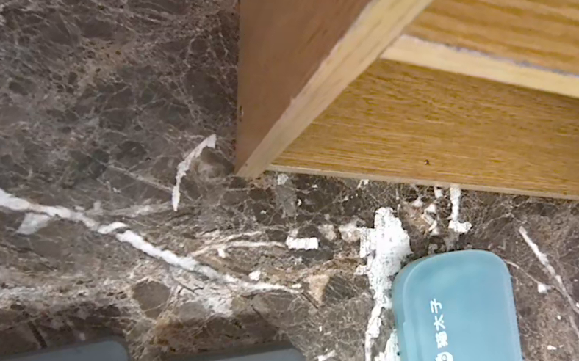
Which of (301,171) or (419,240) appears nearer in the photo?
(301,171)

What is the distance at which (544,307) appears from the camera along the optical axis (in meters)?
0.31

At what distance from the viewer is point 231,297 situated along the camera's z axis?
262 millimetres

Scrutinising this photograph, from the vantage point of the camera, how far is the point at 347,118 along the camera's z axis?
0.27 metres

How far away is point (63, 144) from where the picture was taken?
25.7 centimetres

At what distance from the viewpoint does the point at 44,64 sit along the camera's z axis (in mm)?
261

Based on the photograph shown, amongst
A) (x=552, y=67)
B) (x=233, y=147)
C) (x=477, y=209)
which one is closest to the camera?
(x=552, y=67)

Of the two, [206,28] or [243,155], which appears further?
[206,28]

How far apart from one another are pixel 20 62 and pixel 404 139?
0.19 meters

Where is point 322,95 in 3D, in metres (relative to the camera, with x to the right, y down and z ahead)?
(0.011, -0.023, 0.148)

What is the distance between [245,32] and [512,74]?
0.16m

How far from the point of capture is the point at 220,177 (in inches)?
10.67

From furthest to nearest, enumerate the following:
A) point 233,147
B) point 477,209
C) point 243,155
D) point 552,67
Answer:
point 477,209
point 233,147
point 243,155
point 552,67

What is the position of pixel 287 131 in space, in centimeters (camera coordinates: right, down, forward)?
(0.1, -1.6, 18.5)

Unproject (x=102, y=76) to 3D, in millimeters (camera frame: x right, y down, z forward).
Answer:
(-87, -46, 266)

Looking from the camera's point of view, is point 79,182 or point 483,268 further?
point 483,268

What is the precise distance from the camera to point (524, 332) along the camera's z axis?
30.1cm

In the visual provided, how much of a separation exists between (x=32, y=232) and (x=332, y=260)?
14.4cm

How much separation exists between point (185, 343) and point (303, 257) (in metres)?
0.07

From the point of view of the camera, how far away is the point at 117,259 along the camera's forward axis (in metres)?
0.25

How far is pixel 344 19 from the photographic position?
4.47 inches

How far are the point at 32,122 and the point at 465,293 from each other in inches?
9.26

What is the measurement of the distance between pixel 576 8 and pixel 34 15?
23.8 cm
